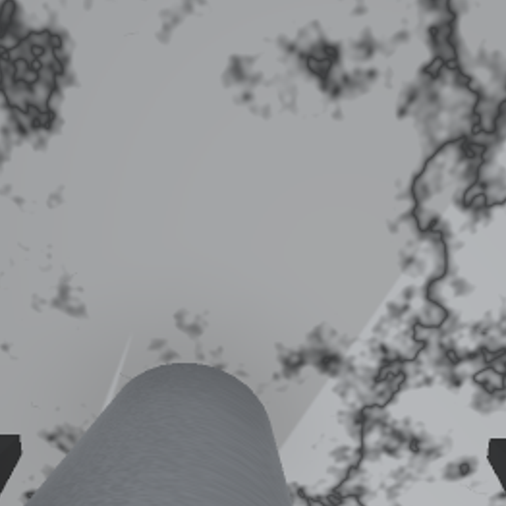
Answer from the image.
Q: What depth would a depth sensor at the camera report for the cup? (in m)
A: ~0.123 metres
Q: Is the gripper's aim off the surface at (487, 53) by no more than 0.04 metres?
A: no
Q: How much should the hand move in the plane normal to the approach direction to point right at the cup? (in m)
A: 0.021 metres left; 0.007 metres down
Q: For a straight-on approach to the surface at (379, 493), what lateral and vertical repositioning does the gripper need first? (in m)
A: 0.049 metres right; 0.068 metres down
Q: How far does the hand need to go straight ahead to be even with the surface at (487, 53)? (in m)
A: ~0.076 metres
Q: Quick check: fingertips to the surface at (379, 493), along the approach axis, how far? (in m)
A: ~0.082 metres
